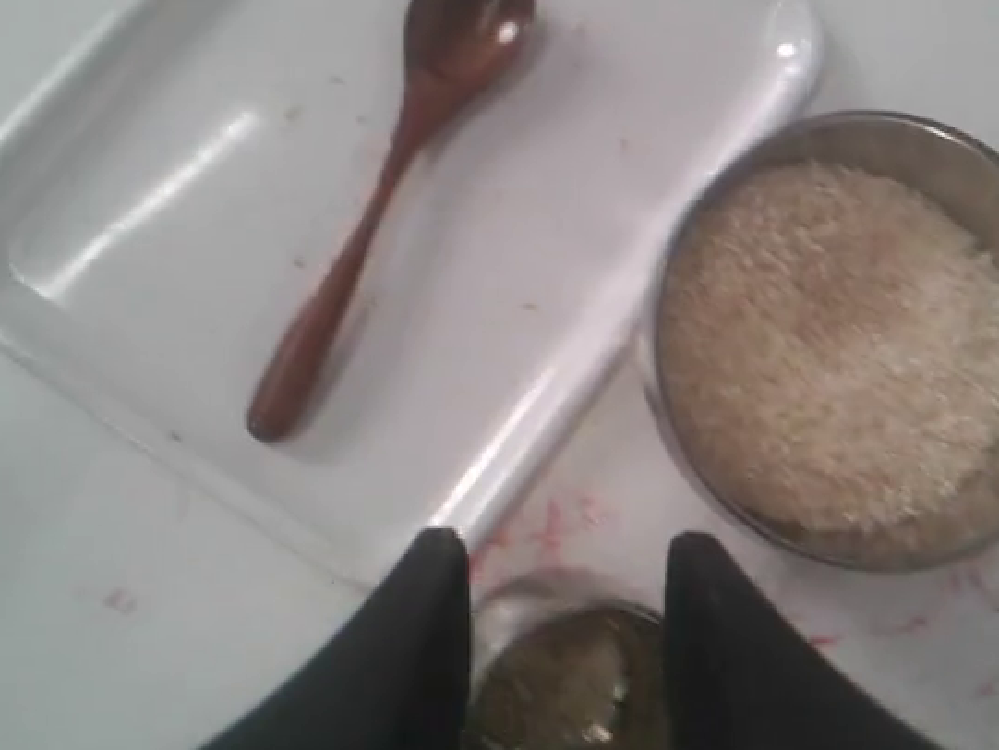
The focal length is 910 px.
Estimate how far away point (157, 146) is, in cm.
31.5
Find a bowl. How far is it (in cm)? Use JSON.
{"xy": [913, 150], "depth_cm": 28.9}
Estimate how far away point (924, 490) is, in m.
0.28
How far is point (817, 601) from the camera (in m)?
0.33
